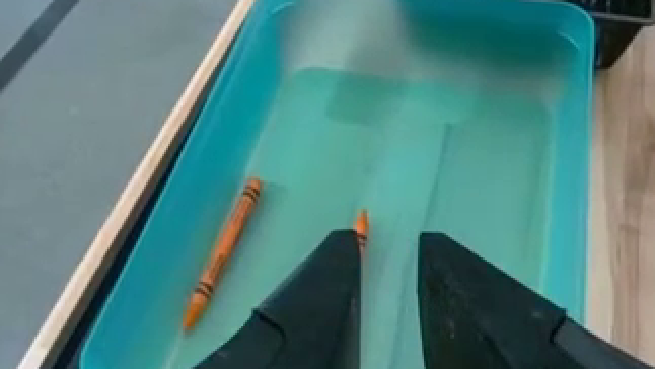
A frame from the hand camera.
Measured in 3D, the distance from point column 167, row 260 to point column 76, row 280 is 6 cm.
The estimated distance from point column 544, row 234 to the teal tray seen at column 528, row 138 is 6 cm.
Looking through the camera, point column 175, row 120 is about 40 cm away.
